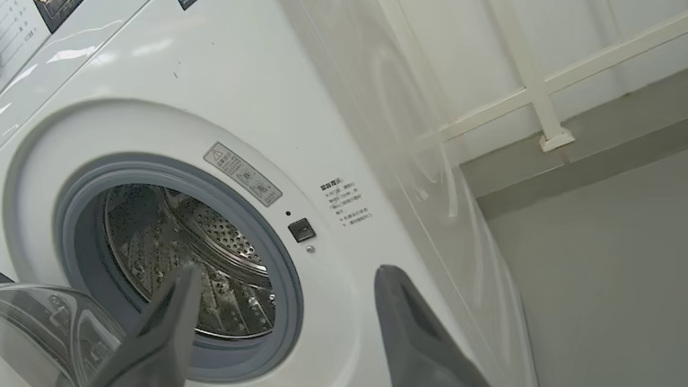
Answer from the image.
The camera is separated from pixel (349,334) by 48 cm.
The camera is separated from pixel (560,145) by 112 cm.
The camera is separated from pixel (615,235) by 89 cm.
The camera is separated from pixel (509,338) by 60 cm.
The camera is separated from pixel (143,24) by 36 cm.
The camera is separated from pixel (118,276) by 59 cm.
Pixel (521,157) is at a depth of 116 cm.
